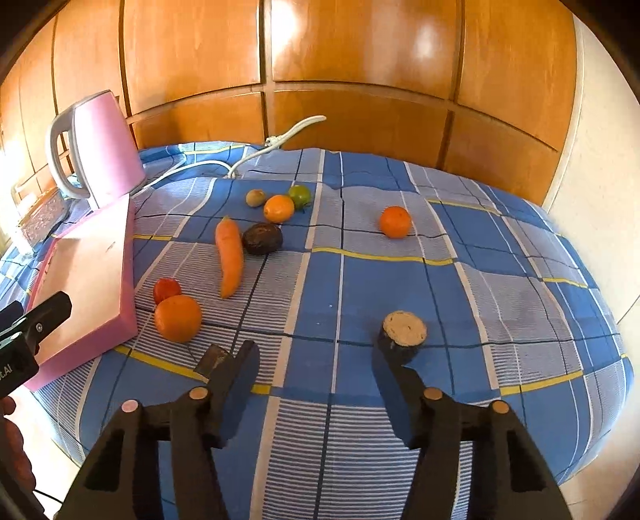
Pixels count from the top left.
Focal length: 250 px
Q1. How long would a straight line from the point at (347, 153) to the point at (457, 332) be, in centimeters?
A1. ~41.2 centimeters

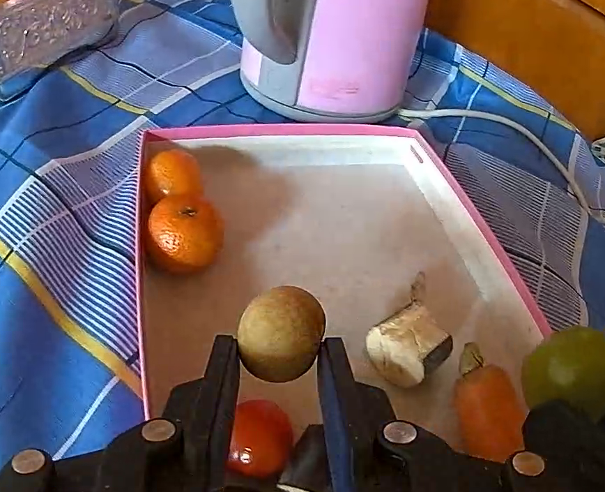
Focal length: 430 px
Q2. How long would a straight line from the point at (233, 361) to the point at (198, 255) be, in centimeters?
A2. ~9.3 centimeters

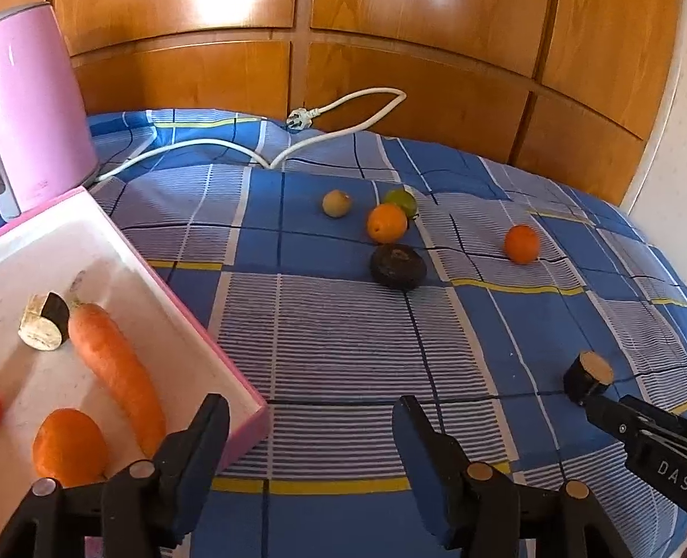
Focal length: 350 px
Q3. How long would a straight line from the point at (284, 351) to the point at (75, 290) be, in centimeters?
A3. ~16.5 centimeters

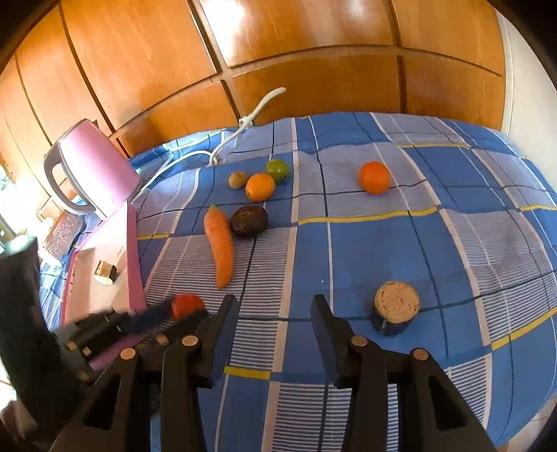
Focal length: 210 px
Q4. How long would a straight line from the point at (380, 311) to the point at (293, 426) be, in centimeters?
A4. ~10.0 centimeters

